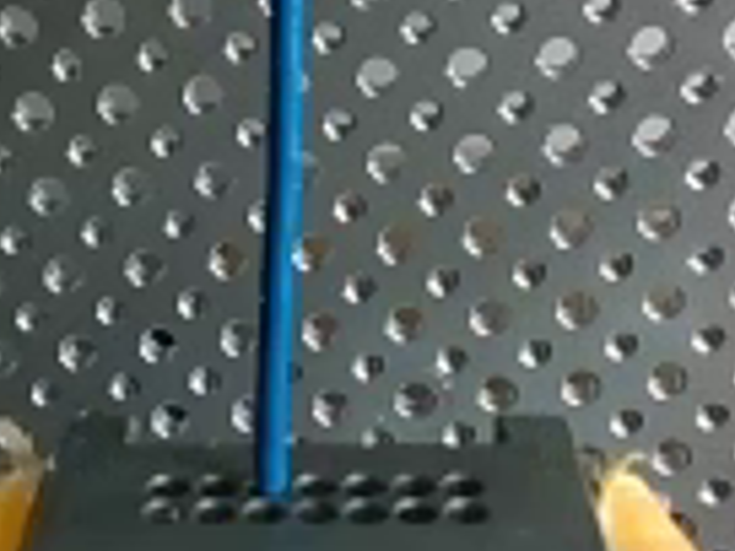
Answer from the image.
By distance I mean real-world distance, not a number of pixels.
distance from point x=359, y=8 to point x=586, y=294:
87 mm
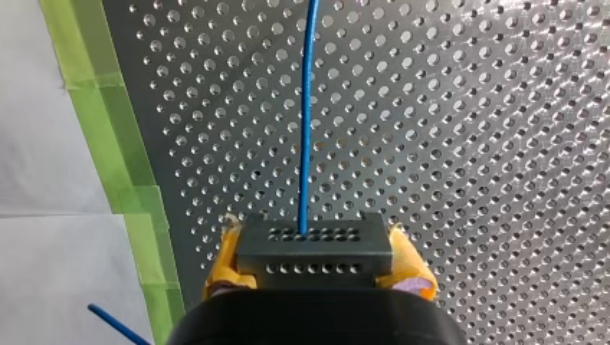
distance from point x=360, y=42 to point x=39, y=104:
280 mm
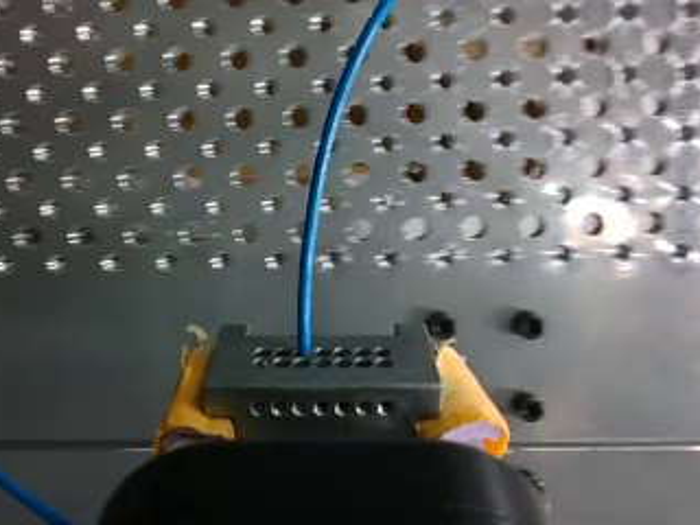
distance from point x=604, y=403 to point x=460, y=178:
97 mm
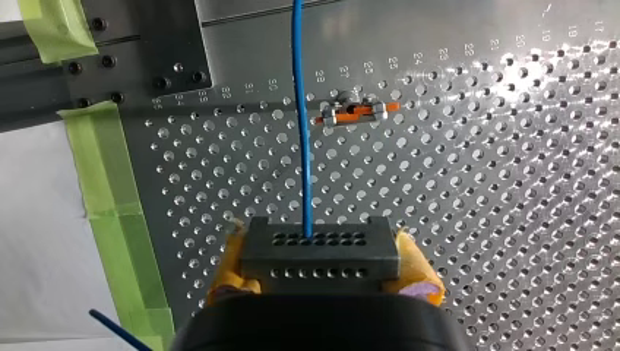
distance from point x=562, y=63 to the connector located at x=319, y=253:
328 mm
